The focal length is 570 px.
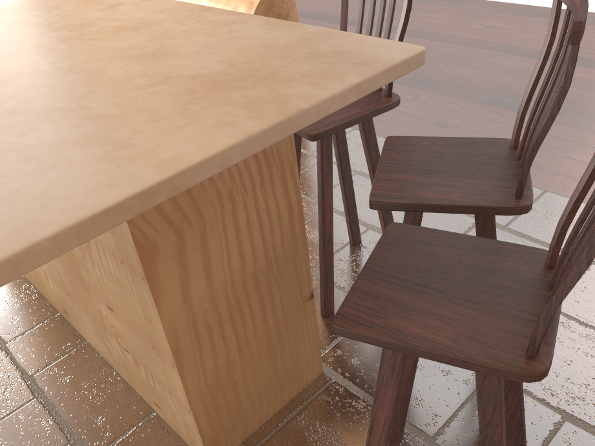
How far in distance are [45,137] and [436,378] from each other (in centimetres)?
157

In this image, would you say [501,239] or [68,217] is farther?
[501,239]

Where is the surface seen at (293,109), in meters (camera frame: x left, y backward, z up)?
(0.01, -1.11, 0.22)

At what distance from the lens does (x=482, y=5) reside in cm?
586

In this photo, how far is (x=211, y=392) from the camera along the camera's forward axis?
5.76 feet

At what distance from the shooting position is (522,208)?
1.45 meters

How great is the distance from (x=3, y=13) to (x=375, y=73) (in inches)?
62.0

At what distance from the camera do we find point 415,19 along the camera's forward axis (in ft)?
18.7

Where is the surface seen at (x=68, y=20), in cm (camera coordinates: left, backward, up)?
(75, -190, 67)

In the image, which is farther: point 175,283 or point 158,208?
point 175,283

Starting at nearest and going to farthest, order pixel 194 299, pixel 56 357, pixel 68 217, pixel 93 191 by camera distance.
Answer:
pixel 68 217
pixel 93 191
pixel 194 299
pixel 56 357

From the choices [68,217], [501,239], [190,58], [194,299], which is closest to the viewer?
[68,217]

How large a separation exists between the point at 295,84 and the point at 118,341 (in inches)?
48.5

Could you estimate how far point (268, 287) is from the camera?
1768 millimetres

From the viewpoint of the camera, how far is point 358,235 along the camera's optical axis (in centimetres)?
277

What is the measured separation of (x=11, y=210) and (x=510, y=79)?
405cm

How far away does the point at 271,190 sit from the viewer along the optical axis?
1.63 metres

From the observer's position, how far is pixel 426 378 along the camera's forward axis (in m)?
2.10

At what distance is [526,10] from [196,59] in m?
5.12

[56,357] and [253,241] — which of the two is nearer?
[253,241]

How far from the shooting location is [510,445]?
1.63m

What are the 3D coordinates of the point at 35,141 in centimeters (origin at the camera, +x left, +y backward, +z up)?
(51, -112, 16)

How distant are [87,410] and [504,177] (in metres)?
1.69
